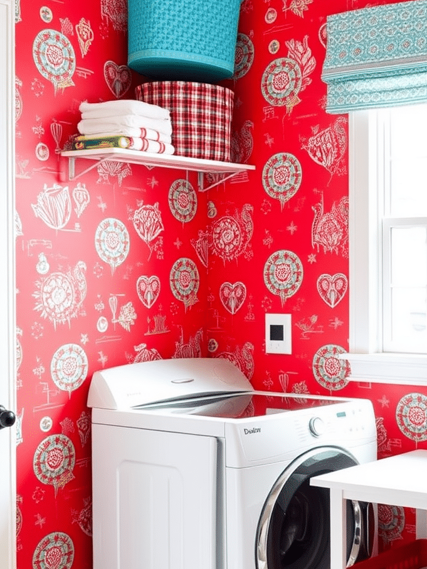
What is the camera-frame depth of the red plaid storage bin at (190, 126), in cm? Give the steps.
Opposite edges: (136, 97), (233, 97)
Real size parallel to the image plane ≈ 34.9 cm
Size in pixels = 233 − 136 = 97 px
Focal length ≈ 900 px
Distance from the camera = focal length × real size / size in pixels = 900 × 34.9 / 97 = 323.8 cm
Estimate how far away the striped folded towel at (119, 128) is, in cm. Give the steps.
Opposite edges: (78, 122), (172, 132)
Real size parallel to the image plane ≈ 31.2 cm
Size in pixels = √((172 − 78)² + (132 − 122)²) = 95 px
Distance from the camera = focal length × real size / size in pixels = 900 × 31.2 / 95 = 295.6 cm
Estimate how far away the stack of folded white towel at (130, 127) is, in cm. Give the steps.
Opposite edges: (77, 124), (172, 129)
Real size parallel to the image plane ≈ 31.4 cm
Size in pixels = √((172 − 77)² + (129 − 124)²) = 95 px
Distance from the camera = focal length × real size / size in pixels = 900 × 31.4 / 95 = 297.5 cm
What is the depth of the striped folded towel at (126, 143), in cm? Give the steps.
Opposite edges: (66, 145), (174, 149)
Real size parallel to the image plane ≈ 35.8 cm
Size in pixels = √((174 − 66)² + (149 − 145)²) = 108 px
Distance from the camera = focal length × real size / size in pixels = 900 × 35.8 / 108 = 298.3 cm
